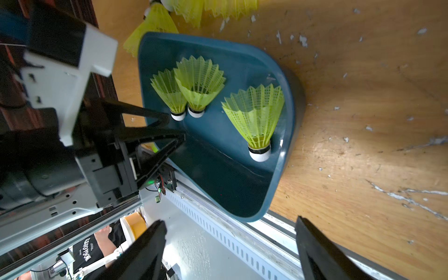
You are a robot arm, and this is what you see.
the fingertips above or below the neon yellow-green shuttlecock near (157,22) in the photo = below
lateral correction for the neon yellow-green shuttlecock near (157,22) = left
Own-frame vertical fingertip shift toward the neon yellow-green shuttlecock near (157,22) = up
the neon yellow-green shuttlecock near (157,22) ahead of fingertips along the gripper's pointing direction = 227 mm
